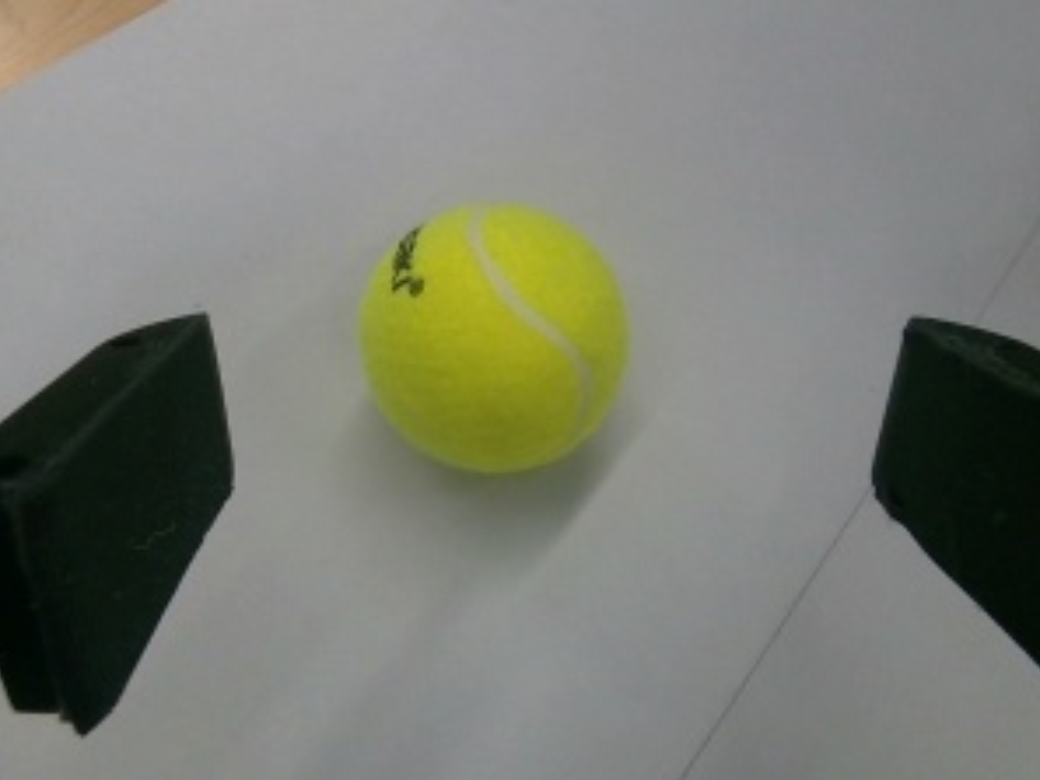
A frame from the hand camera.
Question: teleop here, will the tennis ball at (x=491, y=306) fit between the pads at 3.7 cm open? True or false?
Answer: False.

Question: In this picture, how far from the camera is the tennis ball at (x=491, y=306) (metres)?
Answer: 0.158

